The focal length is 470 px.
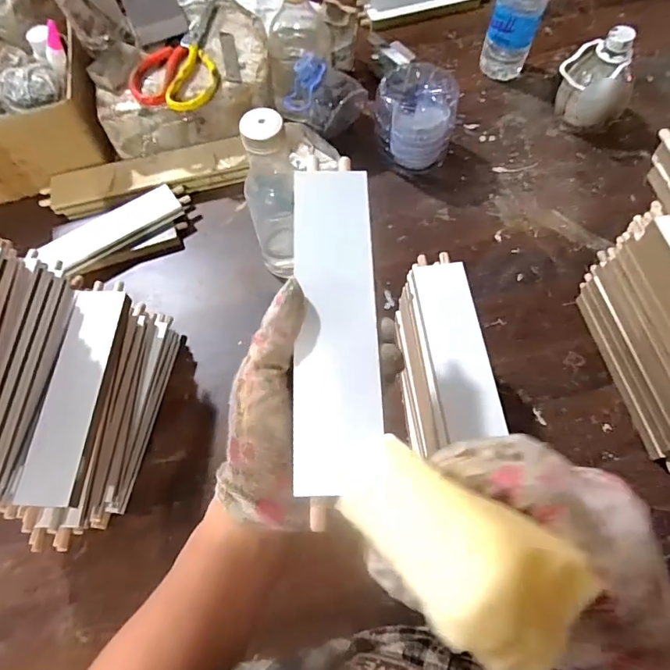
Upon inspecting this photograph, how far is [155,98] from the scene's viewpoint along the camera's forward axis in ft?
1.920

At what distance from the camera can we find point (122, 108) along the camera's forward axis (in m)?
0.585

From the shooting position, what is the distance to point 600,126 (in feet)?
2.146

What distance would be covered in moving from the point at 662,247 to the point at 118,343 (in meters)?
0.501

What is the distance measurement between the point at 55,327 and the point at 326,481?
32.7cm

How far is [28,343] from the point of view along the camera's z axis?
15.59 inches

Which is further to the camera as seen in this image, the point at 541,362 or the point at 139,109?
the point at 139,109

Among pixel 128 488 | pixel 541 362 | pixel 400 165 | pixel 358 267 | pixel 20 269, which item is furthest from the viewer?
pixel 400 165

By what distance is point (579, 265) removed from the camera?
57.4cm

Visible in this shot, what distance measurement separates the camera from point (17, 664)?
42.6 cm

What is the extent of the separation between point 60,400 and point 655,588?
423mm

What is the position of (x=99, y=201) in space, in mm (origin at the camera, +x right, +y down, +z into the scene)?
(-311, -176, 619)

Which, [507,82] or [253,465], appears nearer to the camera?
[253,465]

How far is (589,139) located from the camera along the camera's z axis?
2.177 ft

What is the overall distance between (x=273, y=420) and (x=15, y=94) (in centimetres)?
56.7

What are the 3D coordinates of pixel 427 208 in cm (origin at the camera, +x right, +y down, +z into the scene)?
(12.3, -16.7, 62.2)

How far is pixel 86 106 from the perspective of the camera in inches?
23.05

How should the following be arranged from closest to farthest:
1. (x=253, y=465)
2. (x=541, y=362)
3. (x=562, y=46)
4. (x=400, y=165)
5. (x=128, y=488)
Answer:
(x=253, y=465)
(x=128, y=488)
(x=541, y=362)
(x=400, y=165)
(x=562, y=46)

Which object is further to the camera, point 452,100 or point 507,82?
point 507,82

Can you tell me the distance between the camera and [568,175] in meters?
0.635

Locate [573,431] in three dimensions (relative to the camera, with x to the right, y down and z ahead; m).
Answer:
(0.255, 0.103, 0.501)

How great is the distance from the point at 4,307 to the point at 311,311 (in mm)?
271

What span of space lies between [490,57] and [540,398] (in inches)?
20.61
